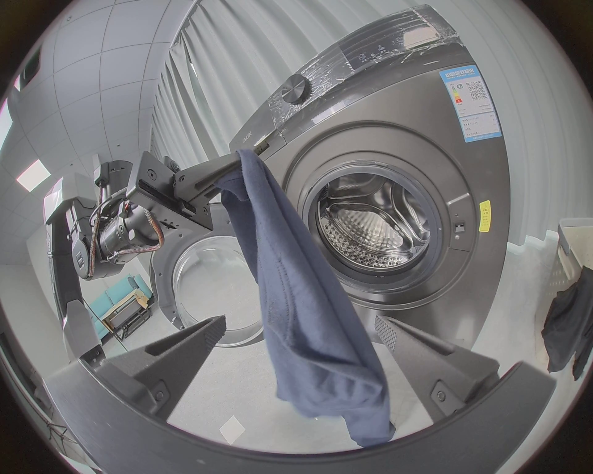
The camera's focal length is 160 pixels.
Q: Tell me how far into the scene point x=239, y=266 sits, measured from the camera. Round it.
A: 16 inches
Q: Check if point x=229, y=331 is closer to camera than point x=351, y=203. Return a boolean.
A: true
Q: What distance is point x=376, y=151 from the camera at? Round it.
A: 10 inches
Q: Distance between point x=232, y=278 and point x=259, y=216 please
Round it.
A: 13 inches
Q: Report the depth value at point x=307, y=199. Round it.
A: 15 inches
